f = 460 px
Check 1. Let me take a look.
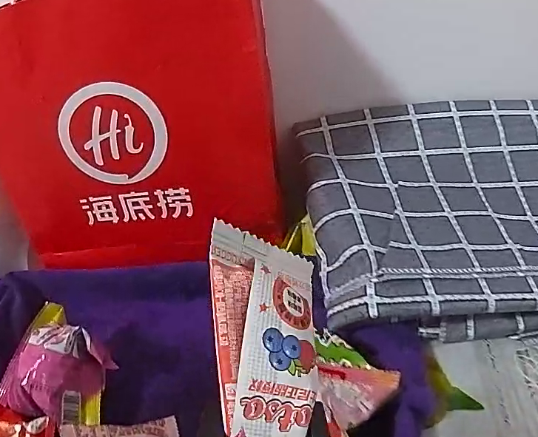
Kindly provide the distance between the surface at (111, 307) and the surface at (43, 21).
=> 24.2 centimeters
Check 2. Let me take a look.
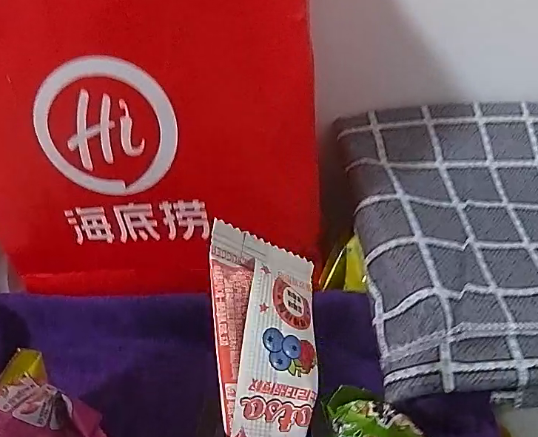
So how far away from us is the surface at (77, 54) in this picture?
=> 20.5 centimeters
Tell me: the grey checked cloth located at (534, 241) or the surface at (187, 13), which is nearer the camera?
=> The surface at (187, 13)
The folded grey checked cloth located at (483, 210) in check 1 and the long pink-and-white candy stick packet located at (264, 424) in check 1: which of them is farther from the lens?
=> The folded grey checked cloth
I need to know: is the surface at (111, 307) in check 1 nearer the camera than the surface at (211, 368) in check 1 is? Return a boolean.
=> False
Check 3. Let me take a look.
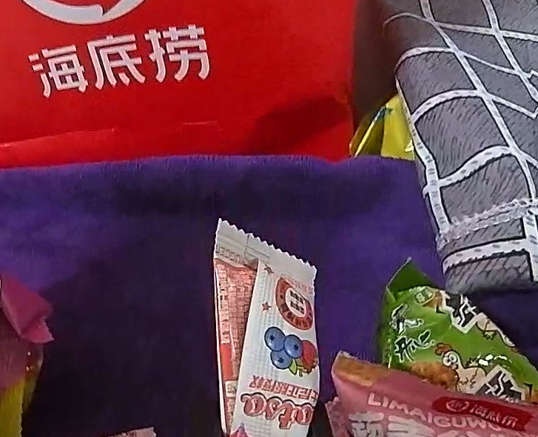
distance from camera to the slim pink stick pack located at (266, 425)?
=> 9.4 centimeters
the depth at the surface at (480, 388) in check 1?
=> 27.8 centimeters
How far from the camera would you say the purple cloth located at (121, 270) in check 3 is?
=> 21.6 centimeters
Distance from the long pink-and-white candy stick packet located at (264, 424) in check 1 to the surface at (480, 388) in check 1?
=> 24.7 centimeters
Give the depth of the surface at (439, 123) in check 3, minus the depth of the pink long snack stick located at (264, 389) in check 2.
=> 8.8 centimeters
